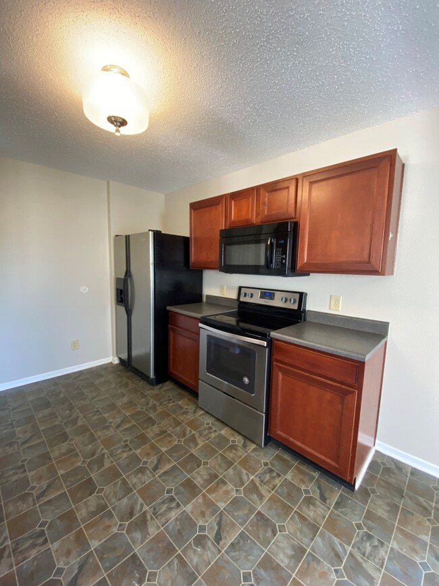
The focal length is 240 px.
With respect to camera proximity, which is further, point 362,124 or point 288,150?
point 288,150

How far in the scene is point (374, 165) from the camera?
147cm

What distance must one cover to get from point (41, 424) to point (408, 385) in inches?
113

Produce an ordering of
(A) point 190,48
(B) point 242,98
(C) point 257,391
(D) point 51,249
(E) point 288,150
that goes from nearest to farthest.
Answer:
(A) point 190,48 → (B) point 242,98 → (C) point 257,391 → (E) point 288,150 → (D) point 51,249

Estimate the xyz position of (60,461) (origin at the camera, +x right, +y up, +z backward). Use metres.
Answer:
(-1.09, -1.16, -1.67)

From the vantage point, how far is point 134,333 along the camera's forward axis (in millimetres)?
2879

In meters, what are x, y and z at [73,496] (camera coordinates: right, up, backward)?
(-0.85, -1.19, -1.42)

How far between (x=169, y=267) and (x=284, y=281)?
1.25 meters

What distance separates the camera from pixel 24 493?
1.43m

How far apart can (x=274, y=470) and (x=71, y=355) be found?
260 cm

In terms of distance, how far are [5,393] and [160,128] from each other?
116 inches

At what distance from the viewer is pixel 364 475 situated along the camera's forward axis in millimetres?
1623

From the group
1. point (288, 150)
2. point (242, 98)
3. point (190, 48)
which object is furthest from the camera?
point (288, 150)

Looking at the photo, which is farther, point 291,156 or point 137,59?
point 291,156

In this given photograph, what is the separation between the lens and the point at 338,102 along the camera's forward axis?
151 cm

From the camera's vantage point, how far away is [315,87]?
140cm

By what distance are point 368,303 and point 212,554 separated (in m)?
1.76

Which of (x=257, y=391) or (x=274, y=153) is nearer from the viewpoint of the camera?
(x=257, y=391)

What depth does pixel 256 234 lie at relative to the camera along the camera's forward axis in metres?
2.05

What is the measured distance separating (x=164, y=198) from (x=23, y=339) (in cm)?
252

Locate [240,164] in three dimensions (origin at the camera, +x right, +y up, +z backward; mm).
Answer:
(218, 1318, -2500)

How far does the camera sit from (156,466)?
64.9 inches

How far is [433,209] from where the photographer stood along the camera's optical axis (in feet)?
5.07
